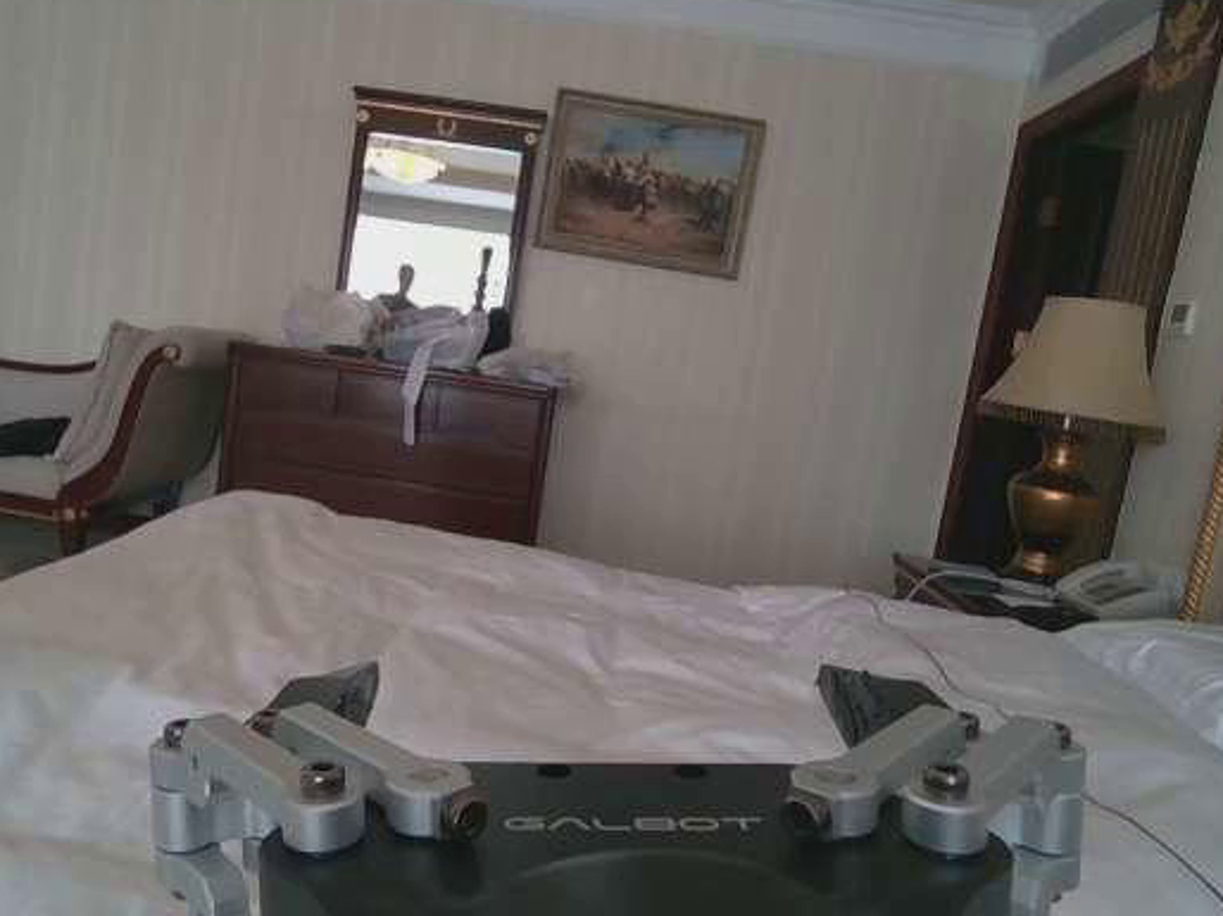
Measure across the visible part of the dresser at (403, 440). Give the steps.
Actual span ≈ 116.0 cm
Edge pixels: (225, 409), (546, 465)
Apparent span = √((546 - 225)² + (465 - 409)²) = 326 px
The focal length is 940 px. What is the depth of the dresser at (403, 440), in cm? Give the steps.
Distance = focal length × actual span / apparent span = 940 × 116.0 / 326 = 334.5 cm
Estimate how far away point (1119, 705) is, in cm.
119.9
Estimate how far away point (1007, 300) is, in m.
3.517
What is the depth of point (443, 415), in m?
3.283
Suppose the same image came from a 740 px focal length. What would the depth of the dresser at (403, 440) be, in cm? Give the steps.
Distance = focal length × actual span / apparent span = 740 × 116.0 / 326 = 263.3 cm
